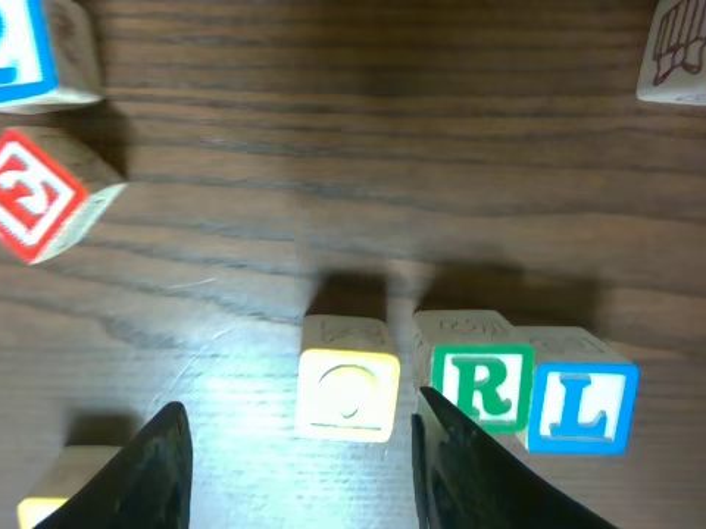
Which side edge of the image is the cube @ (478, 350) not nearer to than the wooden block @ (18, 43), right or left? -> left
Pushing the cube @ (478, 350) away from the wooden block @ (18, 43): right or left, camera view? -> right
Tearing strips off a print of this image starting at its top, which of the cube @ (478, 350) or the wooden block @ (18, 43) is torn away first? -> the wooden block
